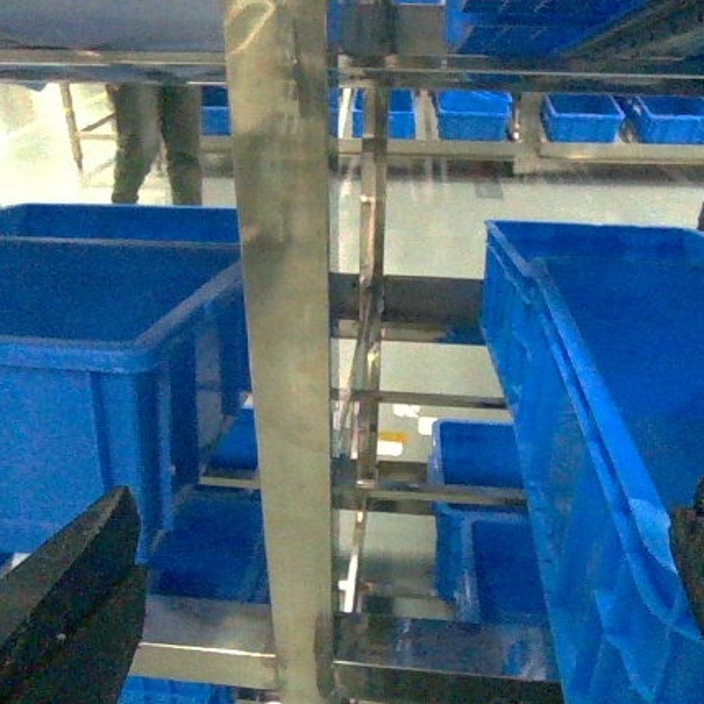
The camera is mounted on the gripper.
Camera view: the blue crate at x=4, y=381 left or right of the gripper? The blue crate at x=4, y=381? left.
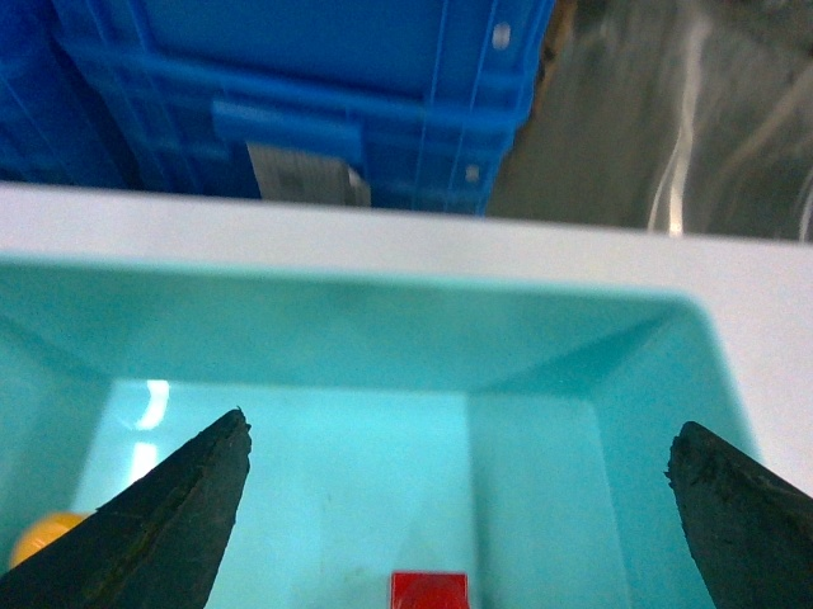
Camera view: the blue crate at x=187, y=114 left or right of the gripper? The blue crate at x=187, y=114? left.
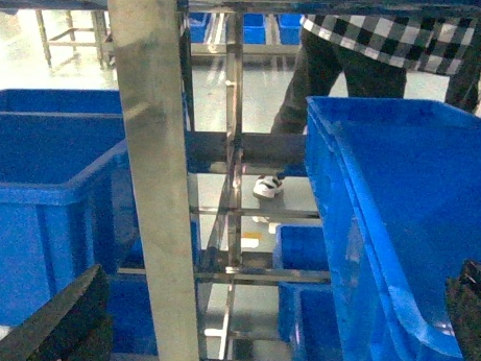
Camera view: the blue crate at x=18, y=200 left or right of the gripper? The blue crate at x=18, y=200? left.
